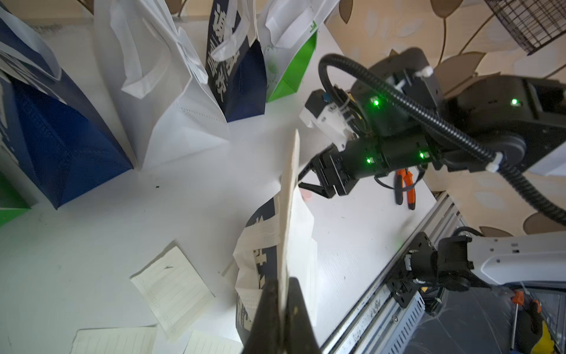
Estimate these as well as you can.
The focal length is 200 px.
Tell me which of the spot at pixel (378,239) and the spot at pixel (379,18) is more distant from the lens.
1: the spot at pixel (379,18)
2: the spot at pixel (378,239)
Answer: 1
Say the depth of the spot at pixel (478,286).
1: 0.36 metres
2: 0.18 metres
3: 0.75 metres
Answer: 1
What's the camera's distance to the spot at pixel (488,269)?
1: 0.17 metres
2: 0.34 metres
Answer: 2
